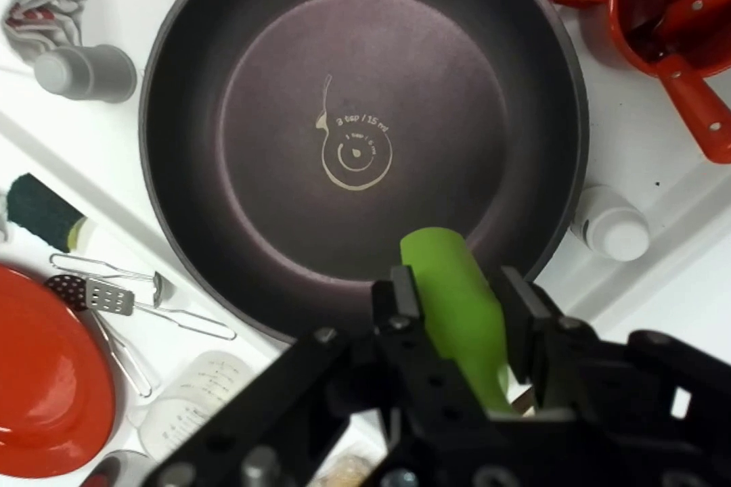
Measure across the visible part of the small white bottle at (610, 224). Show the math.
Physical size ≈ 4.1 cm
Edges: (589, 249), (629, 203)
Size in the image = √((629 − 589)² + (249 − 203)²) = 61 px
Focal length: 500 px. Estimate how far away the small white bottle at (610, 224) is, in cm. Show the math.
Depth = focal length × physical size / size in the image = 500 × 4.1 / 61 = 33.6 cm
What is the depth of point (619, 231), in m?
0.32
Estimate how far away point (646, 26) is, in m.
0.30
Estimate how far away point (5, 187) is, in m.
0.46
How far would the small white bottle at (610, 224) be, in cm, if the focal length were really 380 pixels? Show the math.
Depth = focal length × physical size / size in the image = 380 × 4.1 / 61 = 25.5 cm
